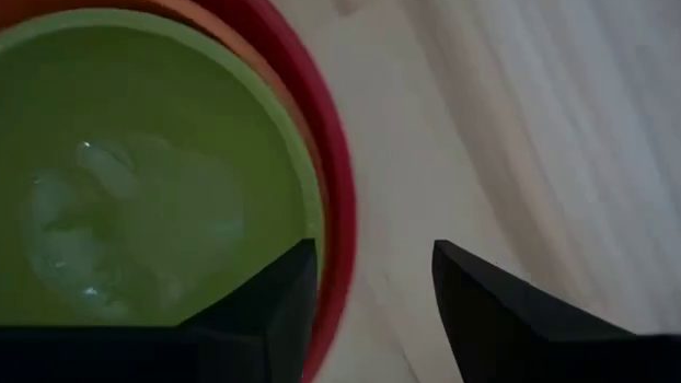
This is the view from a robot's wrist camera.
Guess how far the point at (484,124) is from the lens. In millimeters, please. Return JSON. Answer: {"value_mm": 266}
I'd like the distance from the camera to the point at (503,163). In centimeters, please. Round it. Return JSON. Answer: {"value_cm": 27}
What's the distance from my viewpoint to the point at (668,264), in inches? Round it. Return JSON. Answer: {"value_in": 11}
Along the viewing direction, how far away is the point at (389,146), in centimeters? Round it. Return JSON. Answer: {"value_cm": 26}
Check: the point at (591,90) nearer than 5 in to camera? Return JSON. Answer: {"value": false}
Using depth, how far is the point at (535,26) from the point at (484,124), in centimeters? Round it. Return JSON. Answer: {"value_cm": 9}
